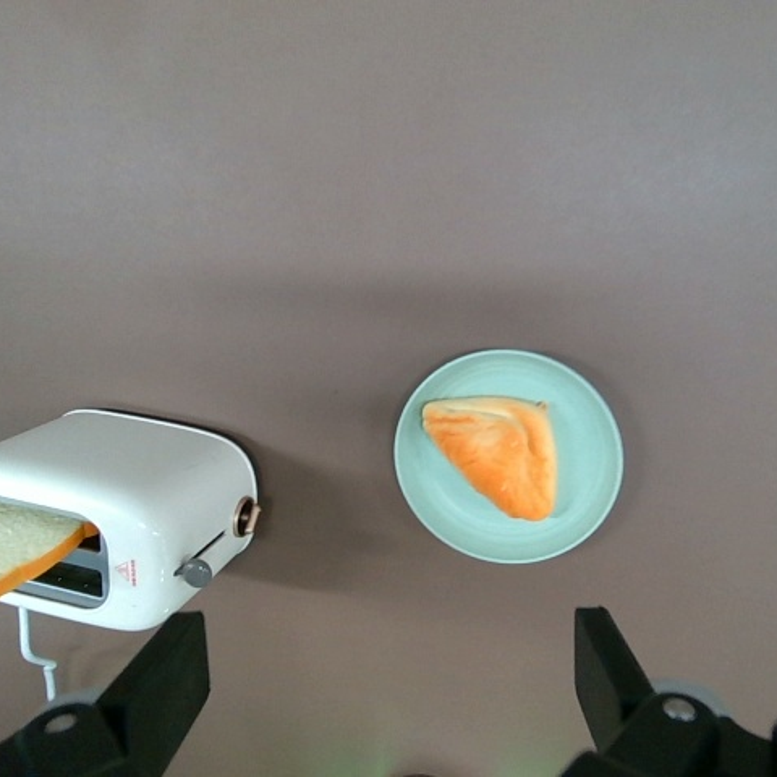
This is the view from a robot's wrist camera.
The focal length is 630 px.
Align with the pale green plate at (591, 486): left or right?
right
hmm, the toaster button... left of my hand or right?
left
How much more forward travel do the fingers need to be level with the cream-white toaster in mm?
313
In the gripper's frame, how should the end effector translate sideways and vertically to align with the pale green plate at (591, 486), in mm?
right 144, then down 81
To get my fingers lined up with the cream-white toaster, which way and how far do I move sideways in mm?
left 245
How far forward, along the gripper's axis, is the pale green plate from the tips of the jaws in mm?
387
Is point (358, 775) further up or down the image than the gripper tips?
down
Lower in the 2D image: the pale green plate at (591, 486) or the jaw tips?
the jaw tips
